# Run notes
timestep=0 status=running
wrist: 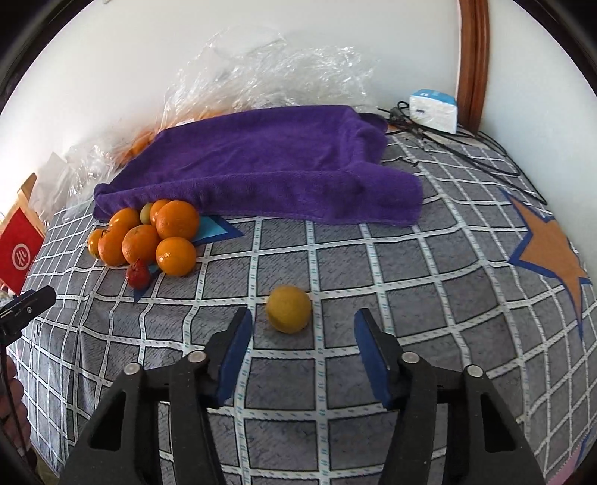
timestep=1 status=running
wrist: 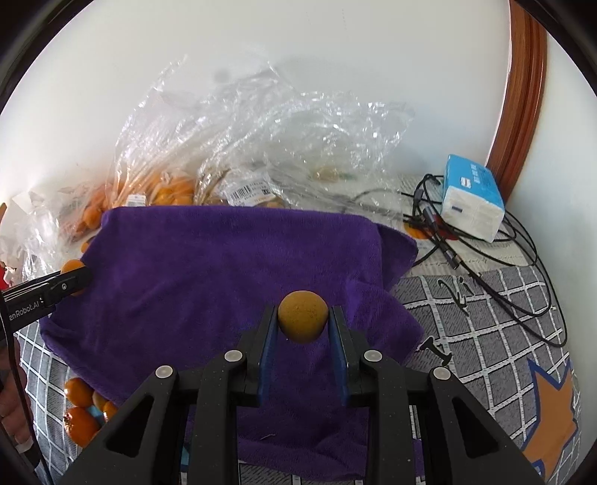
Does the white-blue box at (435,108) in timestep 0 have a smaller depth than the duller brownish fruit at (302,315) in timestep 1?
No.

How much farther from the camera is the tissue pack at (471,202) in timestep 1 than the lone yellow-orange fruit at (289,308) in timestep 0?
0.099 metres.

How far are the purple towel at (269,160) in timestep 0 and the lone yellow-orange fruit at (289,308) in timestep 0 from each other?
0.188 metres.

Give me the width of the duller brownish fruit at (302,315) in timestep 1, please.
0.025 metres.

